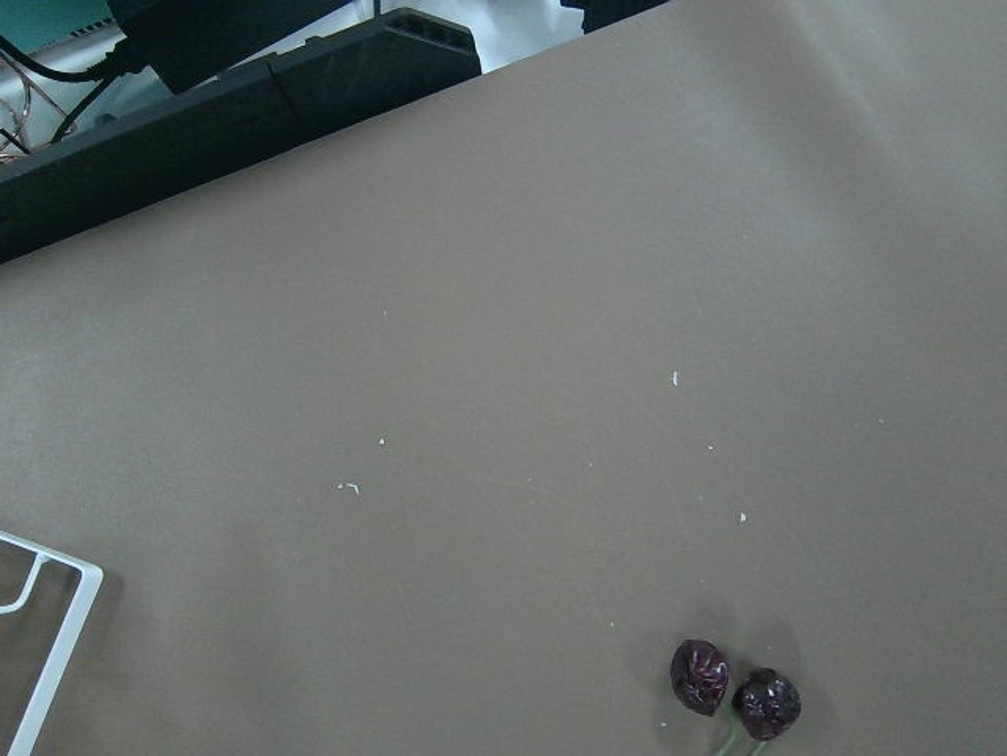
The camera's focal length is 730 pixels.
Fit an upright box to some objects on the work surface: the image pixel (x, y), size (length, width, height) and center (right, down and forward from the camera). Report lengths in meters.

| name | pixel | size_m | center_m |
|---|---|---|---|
| dark red cherry | [699, 671] | [0.027, 0.022, 0.025] | [0.081, 0.124, 0.307] |

